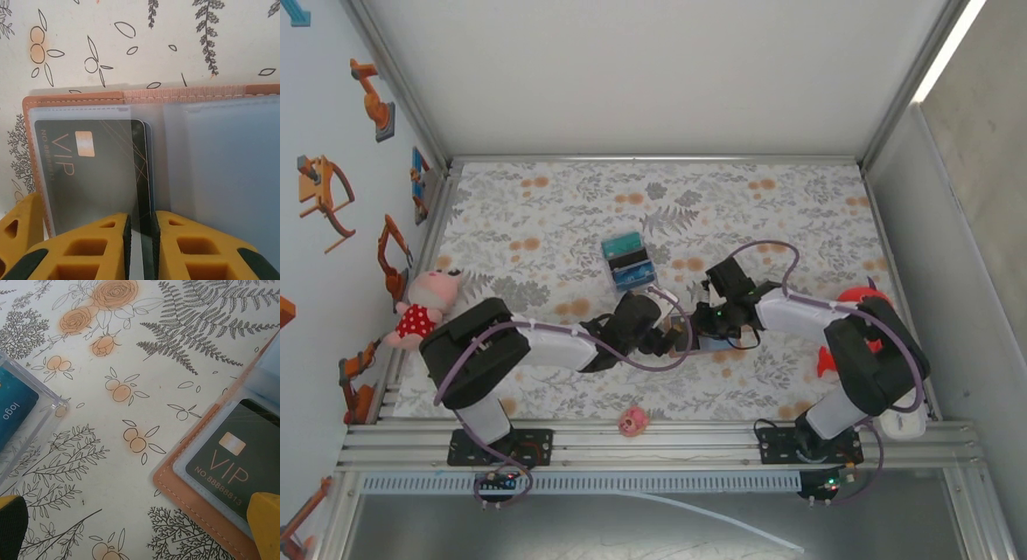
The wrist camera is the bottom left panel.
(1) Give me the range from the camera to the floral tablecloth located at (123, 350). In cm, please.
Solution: 16.4 cm
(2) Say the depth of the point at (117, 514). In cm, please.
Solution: 12.1 cm
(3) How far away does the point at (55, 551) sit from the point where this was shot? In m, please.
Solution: 0.118 m
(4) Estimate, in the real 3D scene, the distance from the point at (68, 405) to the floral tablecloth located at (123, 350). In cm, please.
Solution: 5.5 cm
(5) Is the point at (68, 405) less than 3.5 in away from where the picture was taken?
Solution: nope
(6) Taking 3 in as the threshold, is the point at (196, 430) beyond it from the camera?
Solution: yep
